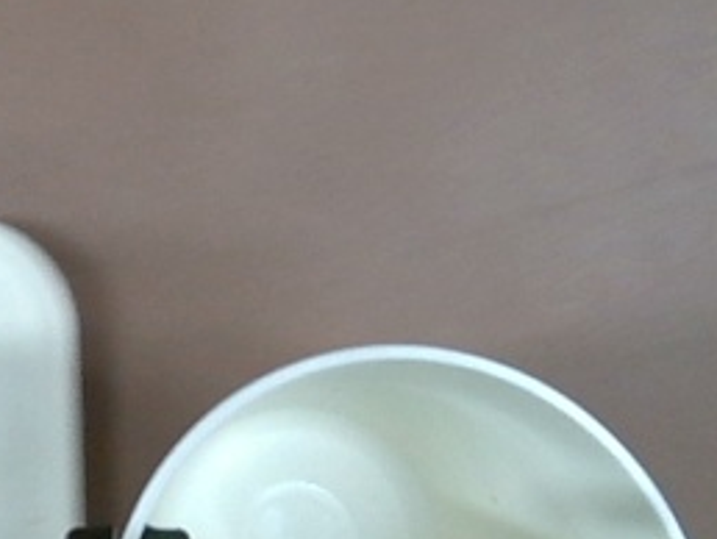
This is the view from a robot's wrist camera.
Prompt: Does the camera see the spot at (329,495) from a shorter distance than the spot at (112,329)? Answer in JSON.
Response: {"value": true}

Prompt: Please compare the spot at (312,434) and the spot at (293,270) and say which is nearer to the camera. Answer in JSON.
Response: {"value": "spot at (312,434)"}

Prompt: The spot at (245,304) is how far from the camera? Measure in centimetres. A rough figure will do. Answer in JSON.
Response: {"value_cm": 30}

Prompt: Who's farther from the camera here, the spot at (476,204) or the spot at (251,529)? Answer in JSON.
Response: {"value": "spot at (476,204)"}

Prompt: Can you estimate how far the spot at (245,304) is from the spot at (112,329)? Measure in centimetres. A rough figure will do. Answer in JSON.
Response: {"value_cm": 4}

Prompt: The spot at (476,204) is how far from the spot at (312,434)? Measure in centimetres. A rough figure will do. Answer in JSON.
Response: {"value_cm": 11}

